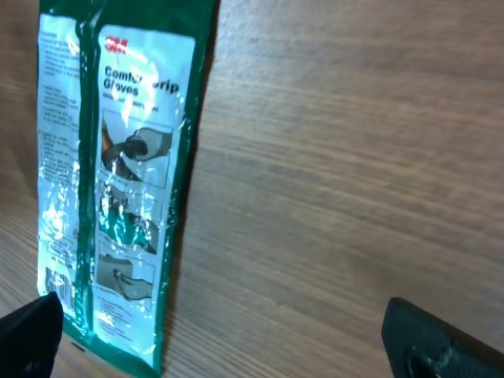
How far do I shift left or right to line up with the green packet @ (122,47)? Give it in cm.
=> 5.7 cm to the left
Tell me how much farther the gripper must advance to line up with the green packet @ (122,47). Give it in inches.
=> 5.3 in
